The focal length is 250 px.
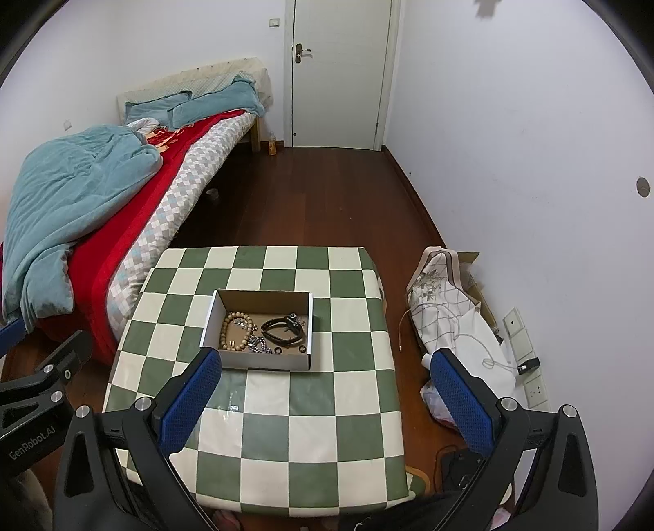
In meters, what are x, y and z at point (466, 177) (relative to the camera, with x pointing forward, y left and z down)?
(0.978, -0.663, -0.471)

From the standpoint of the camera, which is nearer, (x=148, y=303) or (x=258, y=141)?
(x=148, y=303)

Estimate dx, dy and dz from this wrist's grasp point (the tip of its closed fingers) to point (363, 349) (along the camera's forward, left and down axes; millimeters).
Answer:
(327, -70, 99)

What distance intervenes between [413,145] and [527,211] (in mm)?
1189

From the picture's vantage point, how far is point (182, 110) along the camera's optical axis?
145.0cm

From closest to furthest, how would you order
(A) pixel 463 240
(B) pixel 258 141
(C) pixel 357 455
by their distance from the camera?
1. (C) pixel 357 455
2. (A) pixel 463 240
3. (B) pixel 258 141

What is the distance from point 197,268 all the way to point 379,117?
7.312ft

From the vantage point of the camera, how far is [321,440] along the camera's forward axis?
343mm

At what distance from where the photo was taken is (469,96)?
803mm

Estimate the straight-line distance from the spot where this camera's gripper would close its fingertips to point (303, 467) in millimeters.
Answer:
319

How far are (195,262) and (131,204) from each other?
1.418 ft

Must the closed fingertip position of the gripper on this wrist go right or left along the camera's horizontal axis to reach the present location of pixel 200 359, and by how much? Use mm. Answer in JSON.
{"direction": "left", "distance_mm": 54}

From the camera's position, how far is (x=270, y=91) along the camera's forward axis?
174.6cm

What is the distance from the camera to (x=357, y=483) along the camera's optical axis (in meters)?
0.294

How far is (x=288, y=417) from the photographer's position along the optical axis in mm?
366

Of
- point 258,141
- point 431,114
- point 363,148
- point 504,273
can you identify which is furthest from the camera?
point 363,148

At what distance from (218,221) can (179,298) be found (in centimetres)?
104.2

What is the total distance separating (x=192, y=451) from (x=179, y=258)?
0.471 metres

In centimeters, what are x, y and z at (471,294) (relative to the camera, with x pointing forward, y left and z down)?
(90.5, -59.4, 6.8)

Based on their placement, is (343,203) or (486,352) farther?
(343,203)

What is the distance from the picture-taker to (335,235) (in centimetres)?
137.1

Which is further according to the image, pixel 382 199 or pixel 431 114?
pixel 382 199

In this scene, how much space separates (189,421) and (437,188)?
1.524 m

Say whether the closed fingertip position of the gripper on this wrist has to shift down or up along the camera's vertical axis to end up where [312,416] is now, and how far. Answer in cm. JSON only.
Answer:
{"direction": "down", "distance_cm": 19.2}

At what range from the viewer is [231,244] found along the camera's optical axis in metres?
1.282

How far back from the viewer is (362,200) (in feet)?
5.373

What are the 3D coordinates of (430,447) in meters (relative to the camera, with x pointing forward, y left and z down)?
(0.674, -0.364, 0.591)
